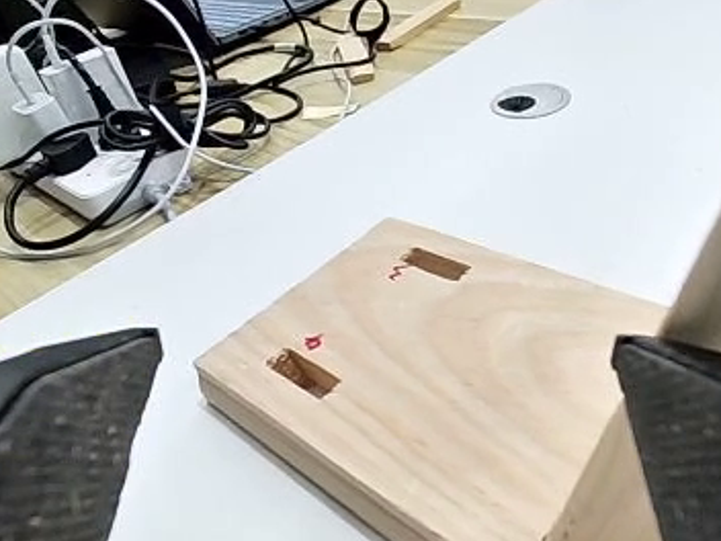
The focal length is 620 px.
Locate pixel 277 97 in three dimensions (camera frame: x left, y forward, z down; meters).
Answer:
(0.082, 0.643, -0.171)

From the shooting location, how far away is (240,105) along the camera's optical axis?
0.574 metres

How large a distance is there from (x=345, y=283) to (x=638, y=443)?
21.3 cm

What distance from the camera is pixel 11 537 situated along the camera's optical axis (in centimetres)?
6.1

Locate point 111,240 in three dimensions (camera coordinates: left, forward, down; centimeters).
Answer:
(17.5, 45.1, -2.0)

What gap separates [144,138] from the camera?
1.619ft

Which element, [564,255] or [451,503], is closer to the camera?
[451,503]

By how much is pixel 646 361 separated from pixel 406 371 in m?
0.159

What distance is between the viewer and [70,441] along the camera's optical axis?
73 mm

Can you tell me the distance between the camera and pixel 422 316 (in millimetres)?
260

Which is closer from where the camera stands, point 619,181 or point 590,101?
point 619,181

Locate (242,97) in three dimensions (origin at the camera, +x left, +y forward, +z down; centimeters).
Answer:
(11.9, 66.1, -17.5)

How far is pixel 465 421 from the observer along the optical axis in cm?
21.3

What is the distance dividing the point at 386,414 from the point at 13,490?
0.557ft

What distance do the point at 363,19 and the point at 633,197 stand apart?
20.23 inches

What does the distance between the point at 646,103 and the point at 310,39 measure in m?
0.428

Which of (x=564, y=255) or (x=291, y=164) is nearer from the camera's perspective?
(x=564, y=255)

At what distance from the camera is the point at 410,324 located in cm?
25.8

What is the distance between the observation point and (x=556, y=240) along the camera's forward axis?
1.109 ft

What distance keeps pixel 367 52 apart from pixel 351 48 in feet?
0.090

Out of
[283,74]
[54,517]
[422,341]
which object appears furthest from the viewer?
[283,74]

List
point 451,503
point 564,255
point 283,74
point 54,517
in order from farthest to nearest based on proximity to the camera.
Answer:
point 283,74
point 564,255
point 451,503
point 54,517

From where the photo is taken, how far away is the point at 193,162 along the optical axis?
0.553 meters
